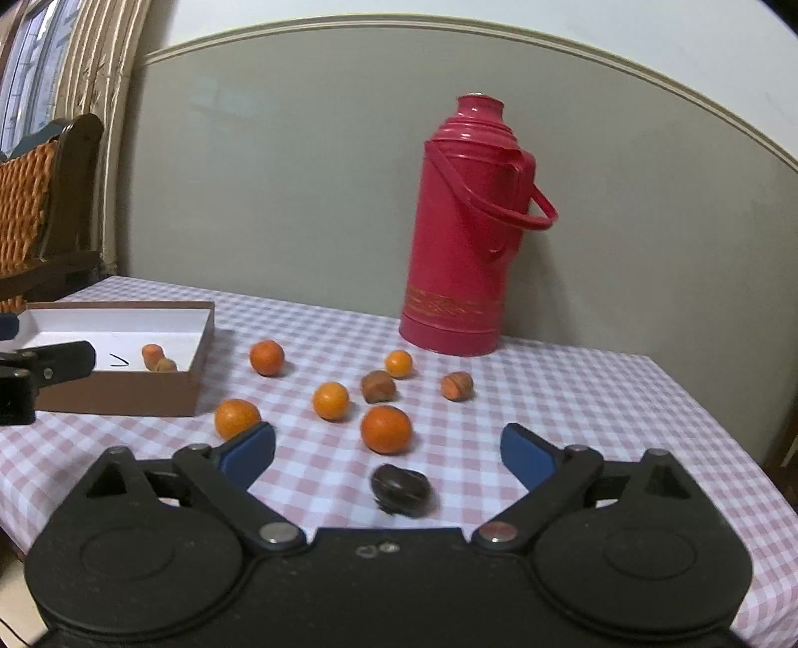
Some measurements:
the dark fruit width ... 4.2 centimetres.
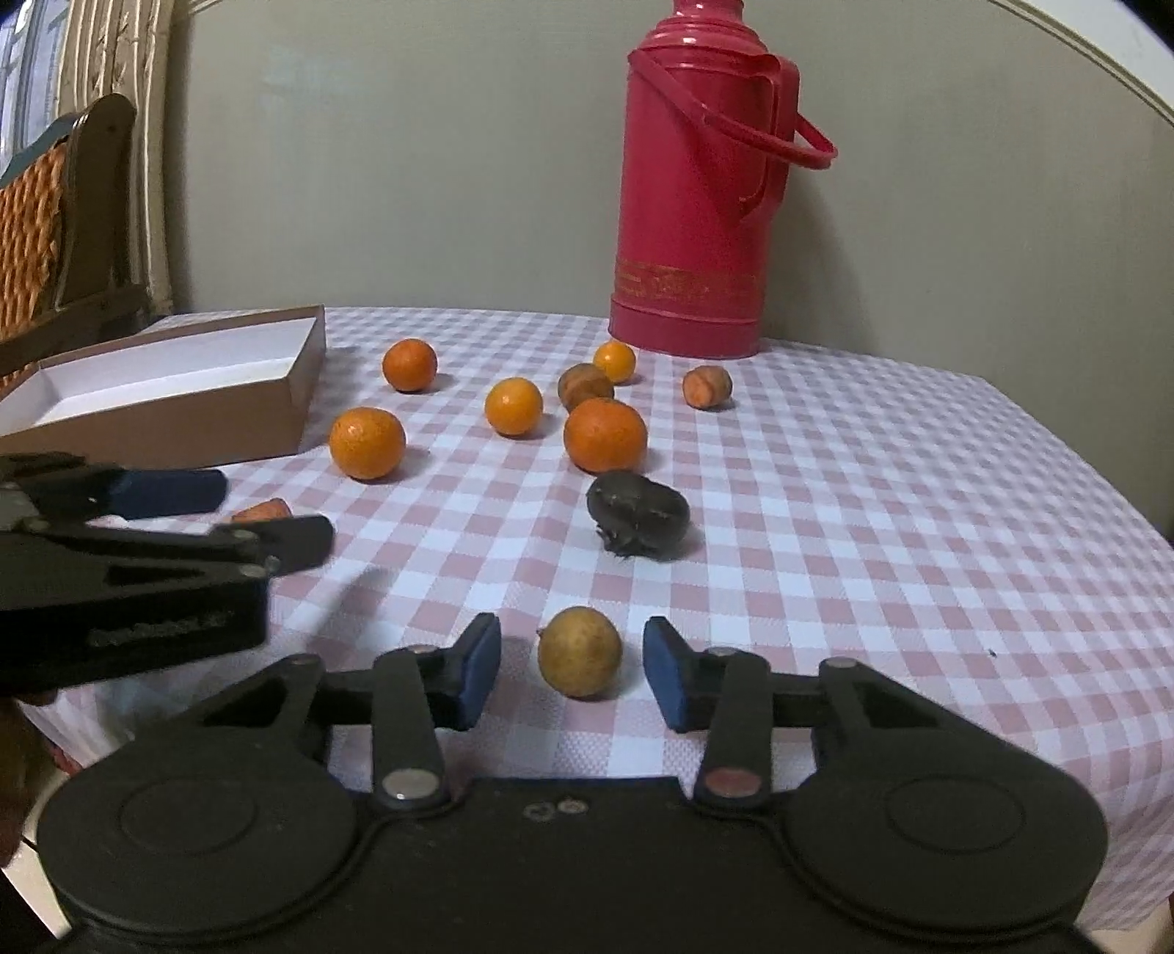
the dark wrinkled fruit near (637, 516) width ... 4.2 centimetres.
